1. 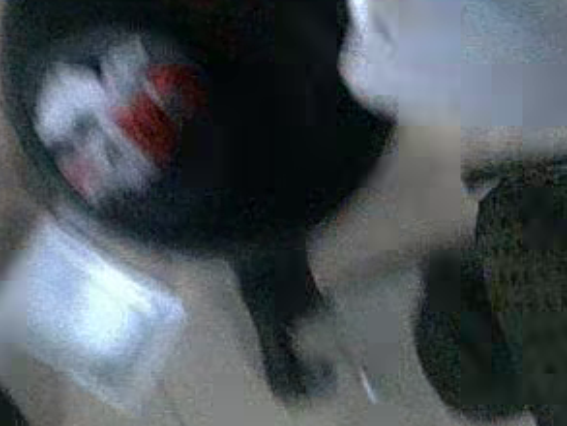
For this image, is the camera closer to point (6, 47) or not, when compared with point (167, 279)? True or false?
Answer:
true
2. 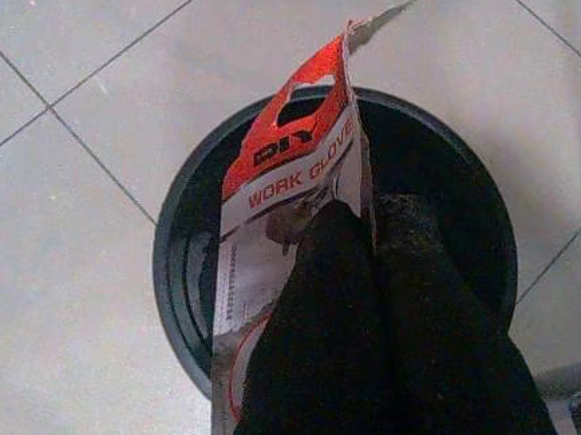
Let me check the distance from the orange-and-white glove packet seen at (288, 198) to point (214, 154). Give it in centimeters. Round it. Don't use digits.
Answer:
twenty-six centimetres
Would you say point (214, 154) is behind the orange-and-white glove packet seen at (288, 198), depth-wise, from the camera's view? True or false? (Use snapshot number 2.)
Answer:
true
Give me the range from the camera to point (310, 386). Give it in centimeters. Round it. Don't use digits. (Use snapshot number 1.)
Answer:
sixty-nine centimetres
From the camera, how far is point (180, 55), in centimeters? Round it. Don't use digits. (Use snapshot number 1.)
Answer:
sixty-eight centimetres
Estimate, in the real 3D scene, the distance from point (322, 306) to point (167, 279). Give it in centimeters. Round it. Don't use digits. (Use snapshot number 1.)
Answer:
thirteen centimetres
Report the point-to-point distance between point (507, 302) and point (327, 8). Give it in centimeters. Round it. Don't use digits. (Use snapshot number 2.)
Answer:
forty-six centimetres
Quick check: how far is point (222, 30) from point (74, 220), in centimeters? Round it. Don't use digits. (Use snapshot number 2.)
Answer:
twenty-nine centimetres
